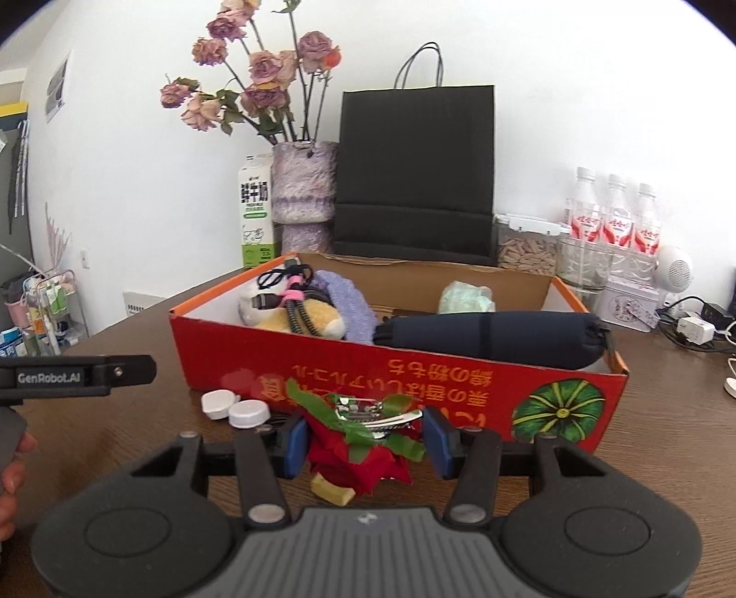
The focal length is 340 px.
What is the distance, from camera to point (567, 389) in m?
0.170

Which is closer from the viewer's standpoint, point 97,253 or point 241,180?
point 241,180

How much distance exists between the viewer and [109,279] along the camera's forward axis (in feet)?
3.592

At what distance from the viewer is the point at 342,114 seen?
1.581 ft

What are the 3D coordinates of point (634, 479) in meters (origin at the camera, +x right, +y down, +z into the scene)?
(0.184, 0.102, 0.167)

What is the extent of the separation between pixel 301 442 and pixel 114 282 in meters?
1.418

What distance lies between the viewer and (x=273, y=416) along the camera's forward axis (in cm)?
23.8

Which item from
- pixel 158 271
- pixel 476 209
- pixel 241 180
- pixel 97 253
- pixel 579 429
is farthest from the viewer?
pixel 97 253

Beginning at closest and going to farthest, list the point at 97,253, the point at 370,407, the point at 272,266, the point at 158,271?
the point at 370,407
the point at 272,266
the point at 158,271
the point at 97,253

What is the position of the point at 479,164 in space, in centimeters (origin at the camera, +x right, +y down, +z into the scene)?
(15.8, -24.0, 43.2)

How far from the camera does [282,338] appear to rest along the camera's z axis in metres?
0.210

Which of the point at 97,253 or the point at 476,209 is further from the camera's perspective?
the point at 97,253

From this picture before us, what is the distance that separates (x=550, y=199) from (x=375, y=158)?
0.312 meters

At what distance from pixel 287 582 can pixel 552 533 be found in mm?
44

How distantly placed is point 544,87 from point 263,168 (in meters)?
0.548

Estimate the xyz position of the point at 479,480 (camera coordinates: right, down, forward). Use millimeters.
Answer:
(24, 32, 67)

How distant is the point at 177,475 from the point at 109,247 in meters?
1.419

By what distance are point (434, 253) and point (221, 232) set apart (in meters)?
0.568

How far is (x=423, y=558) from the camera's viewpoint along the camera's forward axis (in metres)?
0.044

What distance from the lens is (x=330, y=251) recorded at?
2.048 ft

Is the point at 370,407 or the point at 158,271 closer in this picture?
the point at 370,407

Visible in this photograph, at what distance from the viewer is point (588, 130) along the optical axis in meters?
0.427

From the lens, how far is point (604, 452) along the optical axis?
0.641ft
